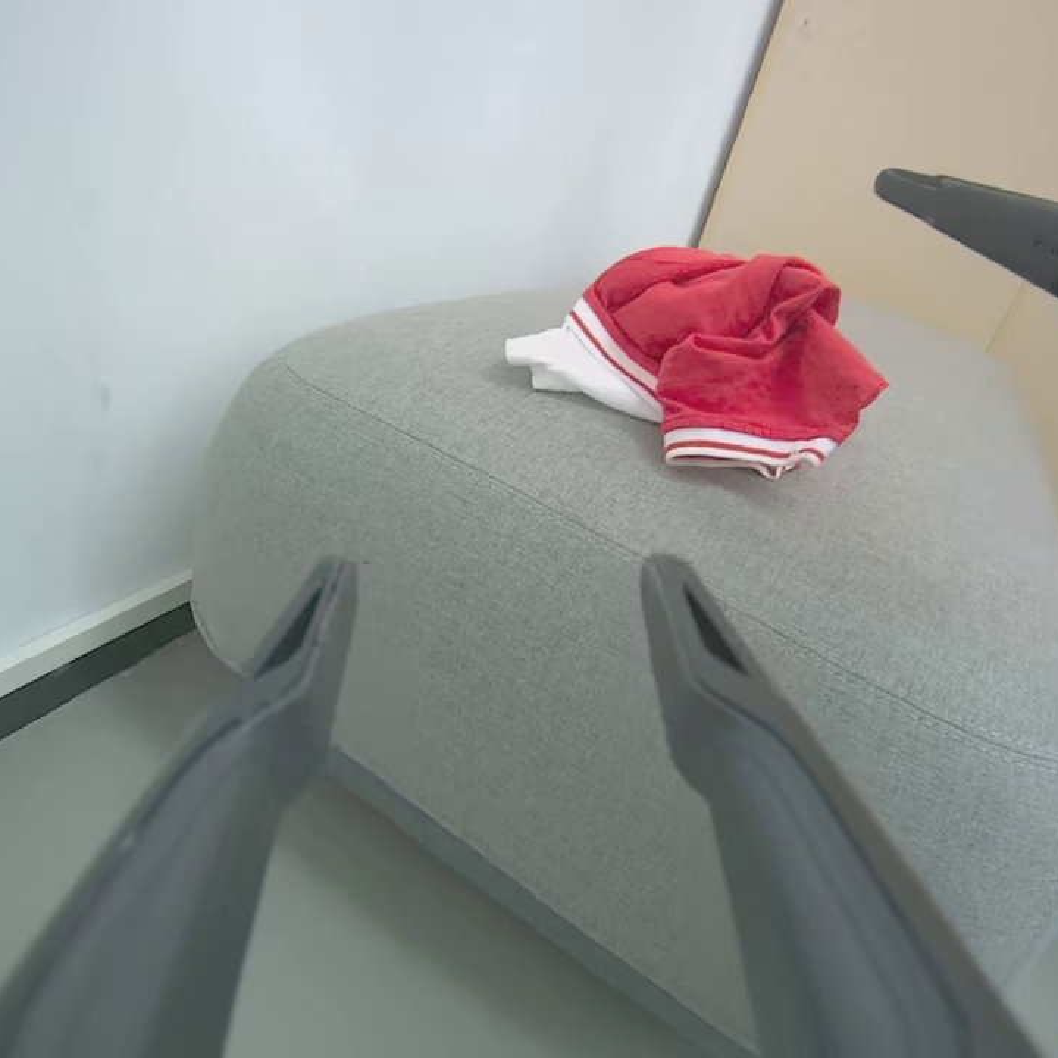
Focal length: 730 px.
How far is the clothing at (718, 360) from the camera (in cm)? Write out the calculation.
Actual span ≈ 20.0 cm
Edge pixels: (509, 340), (881, 377)
Apparent span = √((881 - 509)² + (377 - 340)²) = 374 px
Depth = focal length · actual span / apparent span = 730 · 20.0 / 374 = 39.0 cm
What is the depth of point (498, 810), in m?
0.388
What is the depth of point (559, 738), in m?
0.358
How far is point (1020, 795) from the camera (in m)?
0.302
